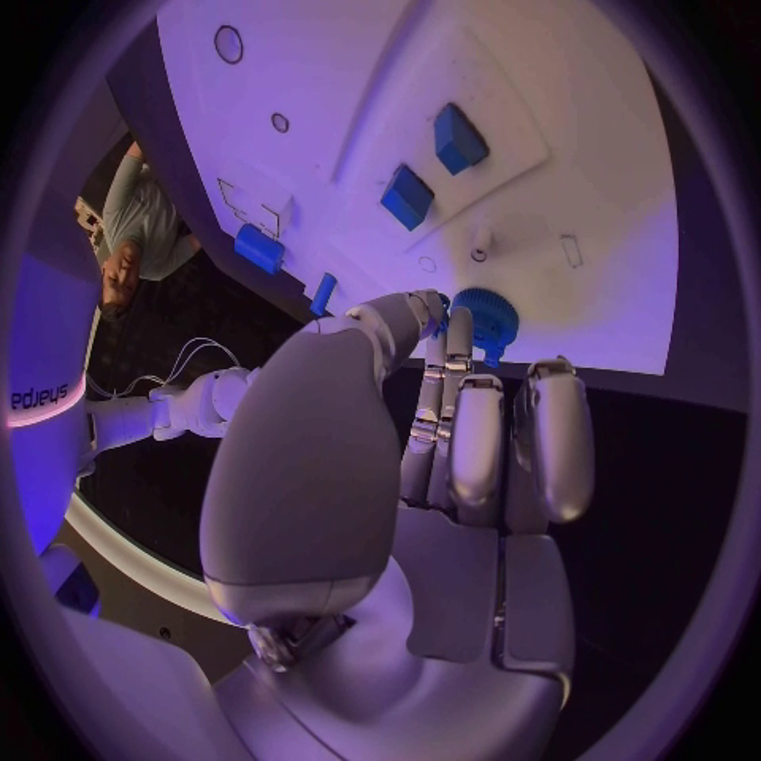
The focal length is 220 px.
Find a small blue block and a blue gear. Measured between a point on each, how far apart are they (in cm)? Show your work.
Small blue block: at (405, 197), depth ≈ 8.8 cm
Blue gear: at (495, 321), depth ≈ 15.2 cm
Gap in the image plane ≈ 8.4 cm
Depth gap = 15.2 - 8.8 = 6.4 cm
Total distance = sqrt(gap in the image plane^2 + depth gap^2) = sqrt(8.4^2 + 6.4^2) = 10.6 cm
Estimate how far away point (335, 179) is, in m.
0.120
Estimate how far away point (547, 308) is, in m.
0.126
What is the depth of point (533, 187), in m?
0.069
